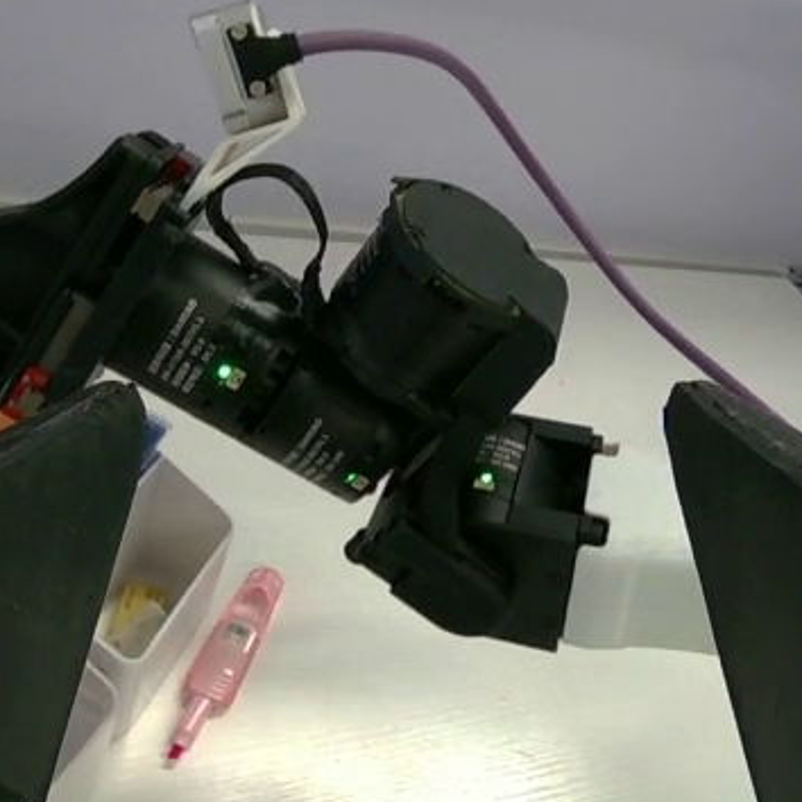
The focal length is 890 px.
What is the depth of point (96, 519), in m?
0.132
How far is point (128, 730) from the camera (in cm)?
41.4
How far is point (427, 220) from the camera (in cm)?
27.1
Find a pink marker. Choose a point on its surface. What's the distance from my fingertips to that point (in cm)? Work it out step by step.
Where the fingertips would meet: at (401, 397), depth ≈ 14.9 cm
Pink marker: at (227, 655), depth ≈ 44.8 cm
Ahead = object depth - fingertip depth = 44.8 - 14.9 = 29.9 cm
Right of the fingertips ≈ -10.0 cm
Down from the fingertips ≈ 16.4 cm
Straight-line distance = sqrt(ahead^2 + right^2 + down^2) = sqrt(29.9^2 + (-10.0)^2 + 16.4^2) = 35.5 cm
